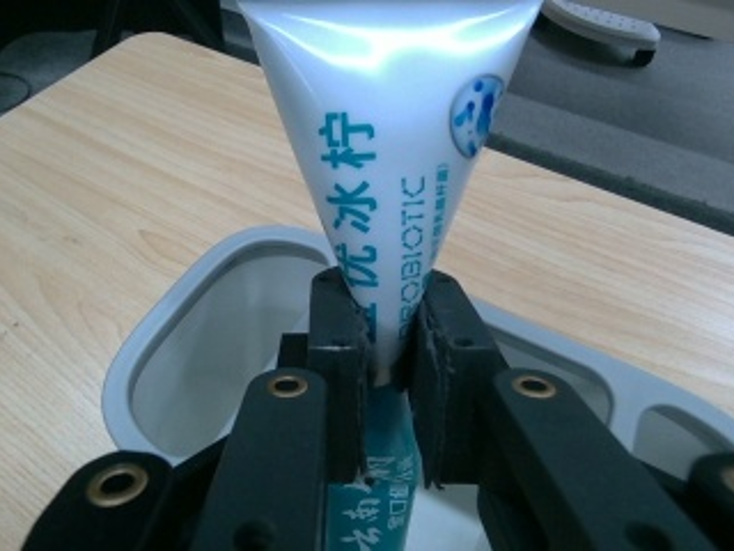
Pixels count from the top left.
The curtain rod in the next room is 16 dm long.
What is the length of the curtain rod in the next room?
The curtain rod is 16 dm long.
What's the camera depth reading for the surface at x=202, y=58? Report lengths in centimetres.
39.6 cm
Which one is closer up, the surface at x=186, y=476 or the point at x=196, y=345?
the surface at x=186, y=476
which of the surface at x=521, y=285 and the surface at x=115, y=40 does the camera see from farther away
the surface at x=115, y=40
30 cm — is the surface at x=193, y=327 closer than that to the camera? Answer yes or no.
yes
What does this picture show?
A black two-jawed gripper is pinching a white and teal tube with Chinese writing on it, above a grey compartment tray on a light wooden table.
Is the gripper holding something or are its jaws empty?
The gripper's jaws are closed around a tube.
